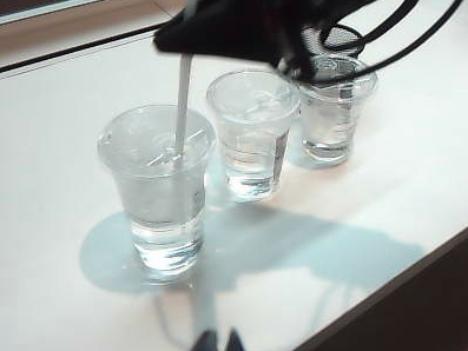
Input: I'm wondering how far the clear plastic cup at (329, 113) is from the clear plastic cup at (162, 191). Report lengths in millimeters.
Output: About 232 mm.
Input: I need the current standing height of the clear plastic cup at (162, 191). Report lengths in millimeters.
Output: About 151 mm.
